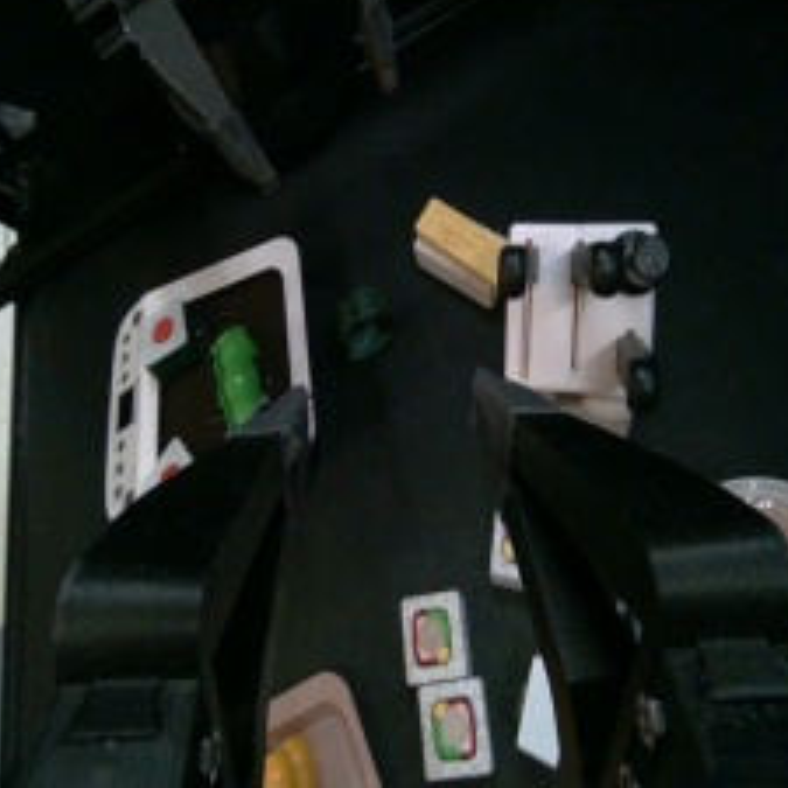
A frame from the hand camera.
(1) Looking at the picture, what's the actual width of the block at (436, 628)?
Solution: around 1.4 in
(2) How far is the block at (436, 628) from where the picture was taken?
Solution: around 13.0 in
